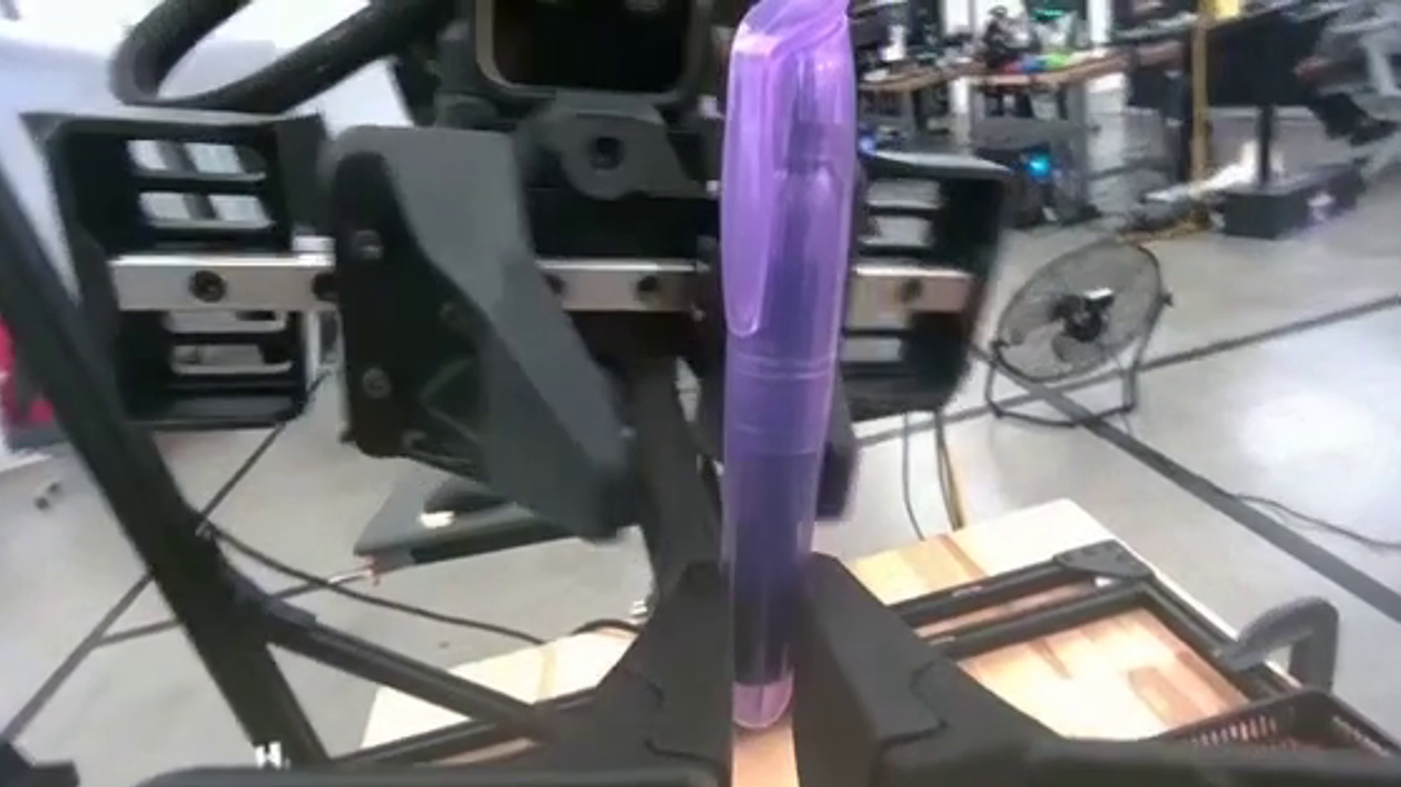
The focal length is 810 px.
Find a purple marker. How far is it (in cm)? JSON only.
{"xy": [790, 76], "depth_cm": 8.0}
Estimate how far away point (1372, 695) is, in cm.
154.1
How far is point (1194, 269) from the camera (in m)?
3.766
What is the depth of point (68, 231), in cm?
13.5
